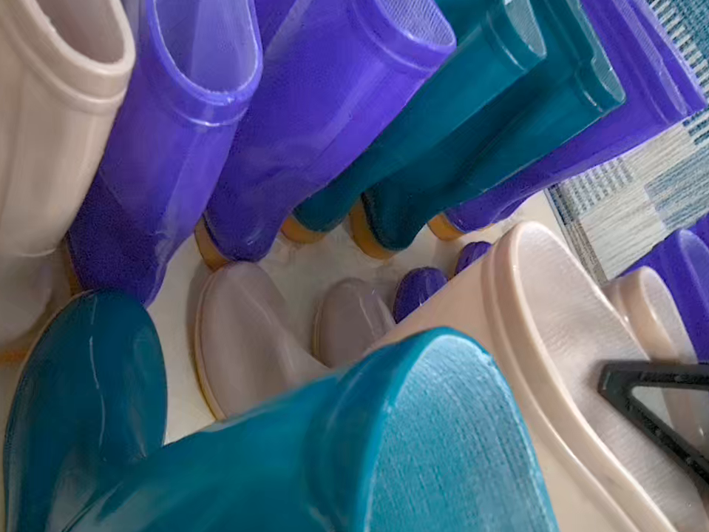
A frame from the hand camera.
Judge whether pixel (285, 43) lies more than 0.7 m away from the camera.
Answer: No.
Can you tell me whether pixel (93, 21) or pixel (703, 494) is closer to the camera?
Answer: pixel (93, 21)
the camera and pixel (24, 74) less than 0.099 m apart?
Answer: No.
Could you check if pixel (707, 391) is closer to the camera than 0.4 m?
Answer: Yes.
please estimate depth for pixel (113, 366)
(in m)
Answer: 0.304
